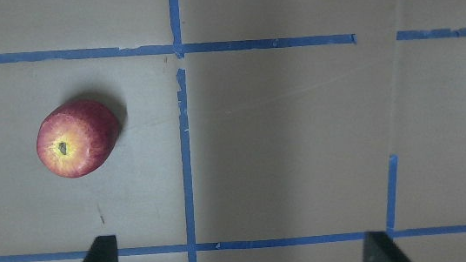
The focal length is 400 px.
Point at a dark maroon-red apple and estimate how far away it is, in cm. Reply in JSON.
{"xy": [77, 134], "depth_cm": 38.4}
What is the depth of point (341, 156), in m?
0.465
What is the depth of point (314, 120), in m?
0.455
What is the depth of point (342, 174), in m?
0.470
